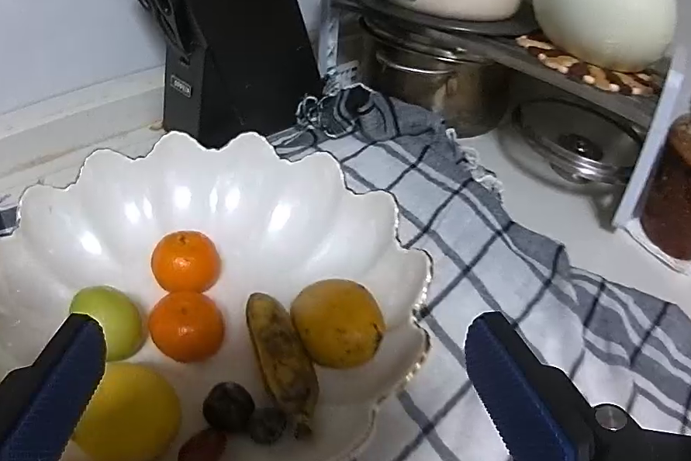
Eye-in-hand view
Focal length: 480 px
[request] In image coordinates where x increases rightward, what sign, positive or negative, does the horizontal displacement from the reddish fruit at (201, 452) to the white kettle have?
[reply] Positive
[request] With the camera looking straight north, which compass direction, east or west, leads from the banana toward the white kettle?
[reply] East
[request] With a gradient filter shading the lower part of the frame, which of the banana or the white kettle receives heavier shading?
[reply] The banana
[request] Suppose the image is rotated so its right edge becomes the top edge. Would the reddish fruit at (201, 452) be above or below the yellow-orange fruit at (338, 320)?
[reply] Below
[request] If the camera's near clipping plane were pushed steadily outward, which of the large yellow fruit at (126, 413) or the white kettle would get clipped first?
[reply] The large yellow fruit
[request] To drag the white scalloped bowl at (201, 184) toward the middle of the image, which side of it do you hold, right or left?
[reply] Right
